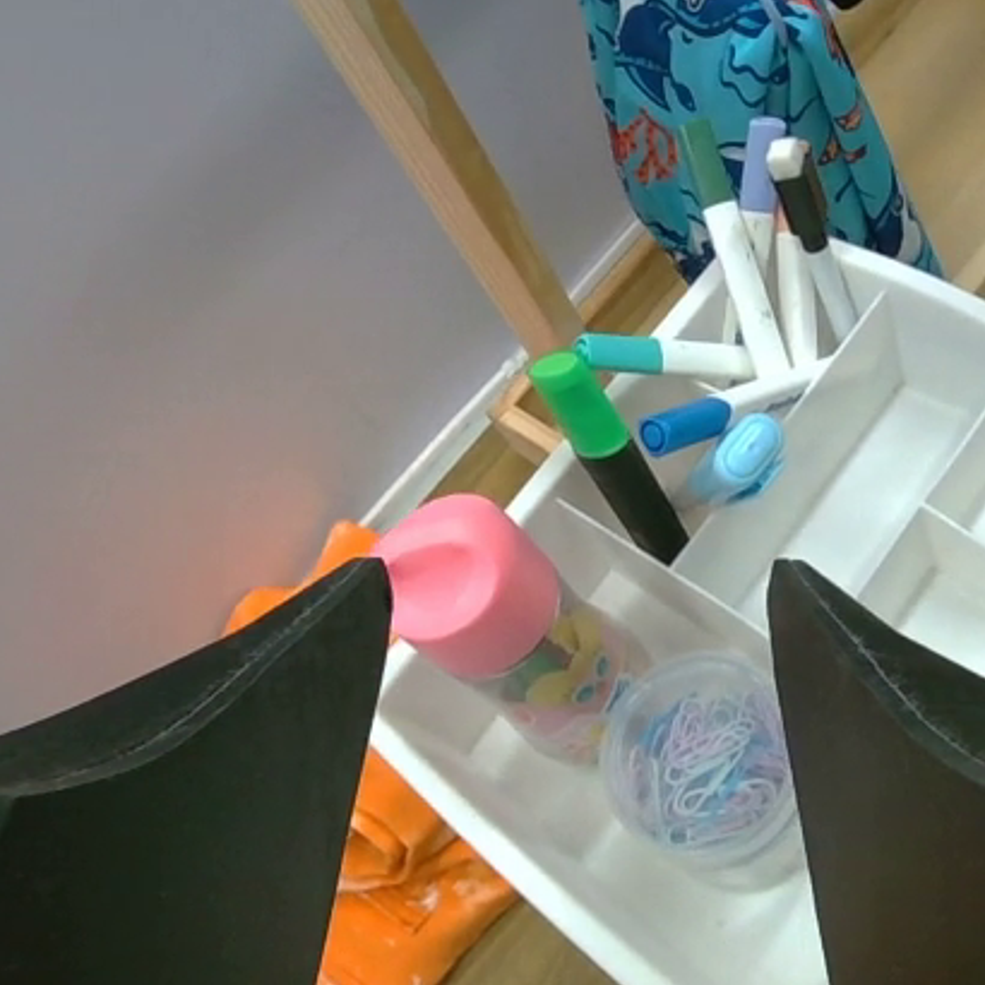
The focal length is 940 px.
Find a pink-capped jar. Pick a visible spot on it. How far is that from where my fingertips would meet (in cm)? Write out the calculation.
Where the fingertips would meet: pixel (576, 582), depth ≈ 14.9 cm
Pink-capped jar: pixel (484, 606), depth ≈ 23.2 cm
Ahead = object depth − fingertip depth = 23.2 − 14.9 = 8.3 cm
Right of the fingertips ≈ -2.6 cm
Down from the fingertips ≈ 1.7 cm
Total distance = √(ahead² + right² + down²) = √(8.3² + (-2.6)² + 1.7²) = 8.9 cm
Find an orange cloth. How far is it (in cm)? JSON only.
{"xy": [414, 902], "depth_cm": 51.0}
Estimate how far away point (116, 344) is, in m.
0.535
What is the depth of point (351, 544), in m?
0.652
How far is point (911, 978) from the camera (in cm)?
8.3
